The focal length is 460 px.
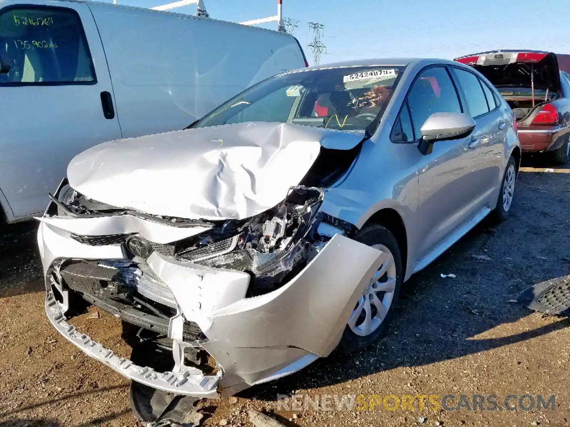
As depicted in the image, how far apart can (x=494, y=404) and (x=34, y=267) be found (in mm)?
3518

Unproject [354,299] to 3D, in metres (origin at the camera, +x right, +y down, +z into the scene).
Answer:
(0.30, 0.38, 2.01)

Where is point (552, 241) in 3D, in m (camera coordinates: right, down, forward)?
(2.54, 0.26, 4.35)

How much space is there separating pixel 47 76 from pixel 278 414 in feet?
10.5

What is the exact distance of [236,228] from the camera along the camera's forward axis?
2.01 meters

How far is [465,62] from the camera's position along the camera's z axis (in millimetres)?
7367

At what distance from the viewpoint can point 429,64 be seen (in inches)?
133

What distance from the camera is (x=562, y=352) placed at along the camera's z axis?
2621 mm

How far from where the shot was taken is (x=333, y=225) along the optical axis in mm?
2104

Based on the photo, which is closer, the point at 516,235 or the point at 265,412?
the point at 265,412

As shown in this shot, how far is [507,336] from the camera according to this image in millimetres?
2771

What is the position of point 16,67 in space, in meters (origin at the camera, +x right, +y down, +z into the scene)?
(-2.08, -1.13, 3.55)

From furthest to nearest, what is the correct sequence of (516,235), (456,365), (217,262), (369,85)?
(516,235) > (369,85) > (456,365) > (217,262)

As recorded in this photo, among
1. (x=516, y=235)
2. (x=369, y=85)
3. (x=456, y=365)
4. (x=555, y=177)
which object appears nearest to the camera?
(x=456, y=365)

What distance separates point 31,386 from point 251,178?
5.27ft

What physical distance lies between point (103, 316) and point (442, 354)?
2.16 metres

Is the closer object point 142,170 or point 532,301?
point 142,170

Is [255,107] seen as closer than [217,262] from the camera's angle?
No

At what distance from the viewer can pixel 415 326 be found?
2.88m

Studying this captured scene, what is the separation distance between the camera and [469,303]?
3174 mm

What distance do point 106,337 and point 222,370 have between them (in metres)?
1.23

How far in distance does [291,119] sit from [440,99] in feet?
3.80

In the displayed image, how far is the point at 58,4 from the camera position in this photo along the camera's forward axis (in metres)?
3.81
